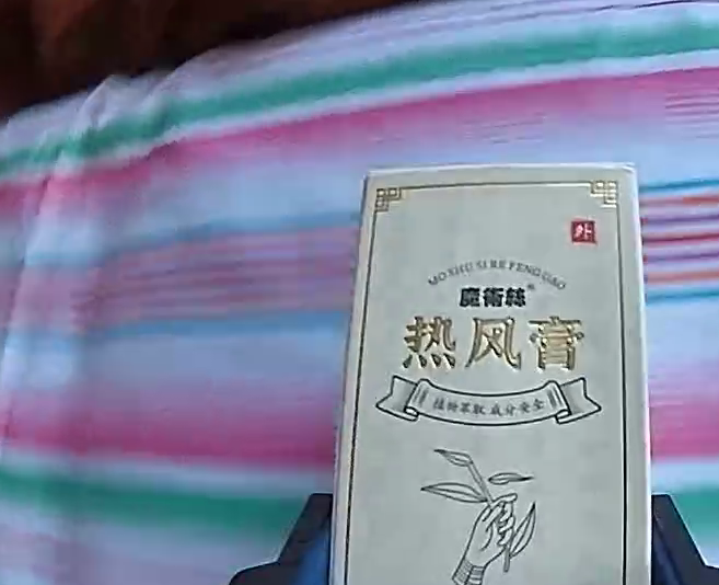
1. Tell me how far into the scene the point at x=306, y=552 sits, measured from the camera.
0.101m
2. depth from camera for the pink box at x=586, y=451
not in the image
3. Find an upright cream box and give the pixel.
x=491, y=444
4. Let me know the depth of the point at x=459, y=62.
0.204m
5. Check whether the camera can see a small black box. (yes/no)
no
